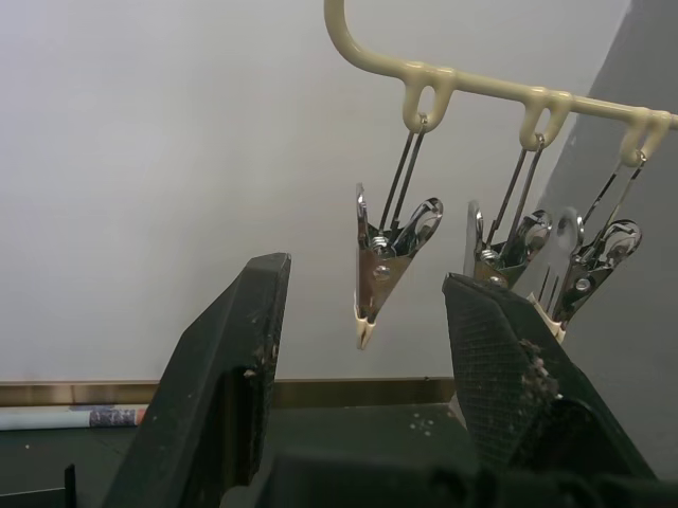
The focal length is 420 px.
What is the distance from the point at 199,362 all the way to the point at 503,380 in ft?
0.165

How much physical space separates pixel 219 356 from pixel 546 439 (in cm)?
5.1

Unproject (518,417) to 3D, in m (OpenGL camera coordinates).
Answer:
(0.029, -0.026, -0.067)

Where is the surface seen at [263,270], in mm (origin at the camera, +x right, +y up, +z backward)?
(-15, -3, -85)

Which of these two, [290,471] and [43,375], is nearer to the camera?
[290,471]

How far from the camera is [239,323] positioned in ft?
0.230

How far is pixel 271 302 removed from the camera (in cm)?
7.6

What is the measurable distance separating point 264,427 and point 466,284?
0.052 m

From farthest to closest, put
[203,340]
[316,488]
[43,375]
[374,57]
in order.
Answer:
[43,375]
[374,57]
[203,340]
[316,488]

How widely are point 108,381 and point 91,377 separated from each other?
3.5 centimetres

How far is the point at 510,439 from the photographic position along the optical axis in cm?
6.8

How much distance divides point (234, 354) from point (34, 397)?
3.528 ft

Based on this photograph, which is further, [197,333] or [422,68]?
[422,68]

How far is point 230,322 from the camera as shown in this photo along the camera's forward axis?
0.070 meters

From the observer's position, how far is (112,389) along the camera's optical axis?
92.0 centimetres

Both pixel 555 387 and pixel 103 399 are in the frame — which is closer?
pixel 555 387

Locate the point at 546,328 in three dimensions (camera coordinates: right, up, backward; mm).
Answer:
(36, -13, -73)

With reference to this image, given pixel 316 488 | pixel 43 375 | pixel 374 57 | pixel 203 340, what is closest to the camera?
pixel 316 488

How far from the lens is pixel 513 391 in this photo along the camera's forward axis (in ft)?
0.225

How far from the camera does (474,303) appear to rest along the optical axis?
8.8 centimetres

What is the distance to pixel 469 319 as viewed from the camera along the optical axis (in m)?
0.088

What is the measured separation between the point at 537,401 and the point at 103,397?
106.2cm

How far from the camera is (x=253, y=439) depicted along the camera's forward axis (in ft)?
0.219
